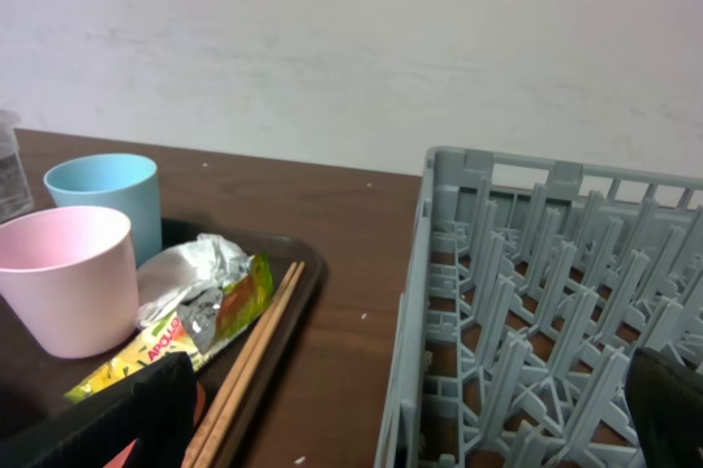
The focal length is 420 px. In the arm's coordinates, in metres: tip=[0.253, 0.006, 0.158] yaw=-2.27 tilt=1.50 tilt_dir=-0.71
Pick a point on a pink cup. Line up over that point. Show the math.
Pink cup: pixel (91, 297)
Spot straight below the gripper: below the image
Offset right in the image ≈ -0.185 m
Offset up in the image ≈ 0.132 m
Image right, in the arm's axes = (cos(yaw), sin(yaw)) = (cos(-2.27), sin(-2.27)) = (-0.644, -0.765)
Image up, in the arm's axes = (-sin(yaw), cos(yaw)) = (0.765, -0.644)
Move = offset right × image right + offset up × image up = -0.185 × (-0.644, -0.765) + 0.132 × (0.765, -0.644) = (0.220, 0.057) m
Goal = tip + move = (0.253, 0.006) + (0.220, 0.057) = (0.473, 0.063) m
Distance to move = √(0.220² + 0.057²) = 0.227 m
Lined up before moving (within 0.02 m)? 0.227 ≥ 0.02, so no
